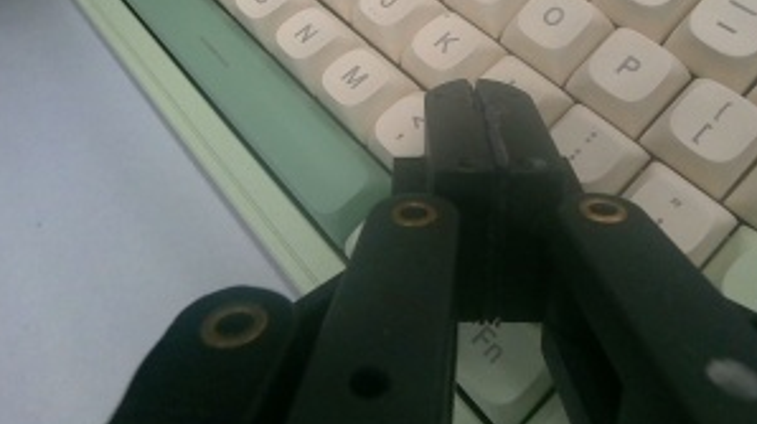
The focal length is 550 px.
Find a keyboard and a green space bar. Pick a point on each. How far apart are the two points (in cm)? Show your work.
Keyboard: at (720, 11), depth: about 10.5 cm
Green space bar: at (323, 166), depth: about 11.6 cm
Offset in the image plane: about 8.4 cm
Depth offset = 11.6 - 10.5 = 1.1 cm
Straight-line distance = sqrt(offset in the image plane^2 + depth offset^2) = sqrt(8.4^2 + 1.1^2) = 8.5 cm
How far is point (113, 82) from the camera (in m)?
0.176
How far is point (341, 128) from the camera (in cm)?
12.1
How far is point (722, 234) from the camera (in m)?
0.093
